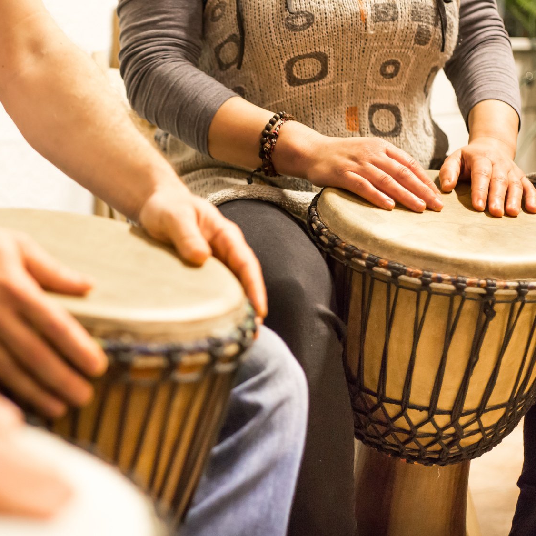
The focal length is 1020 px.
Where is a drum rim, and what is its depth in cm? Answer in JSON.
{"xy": [434, 276], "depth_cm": 116.5}
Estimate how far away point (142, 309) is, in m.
0.876
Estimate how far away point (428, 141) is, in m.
1.582
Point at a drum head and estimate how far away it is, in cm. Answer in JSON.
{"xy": [129, 277], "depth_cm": 93.0}
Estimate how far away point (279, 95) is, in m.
1.507
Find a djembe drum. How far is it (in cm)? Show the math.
Position in the image: (145, 346)
Endpoints: (97, 218), (183, 515)
Size in the image = sqrt((183 - 97)^2 + (515 - 218)^2) = 309 px
Physical size: about 28.0 cm
Distance = focal length * physical size / size in the image = 1020 * 28.0 / 309 = 92.4 cm
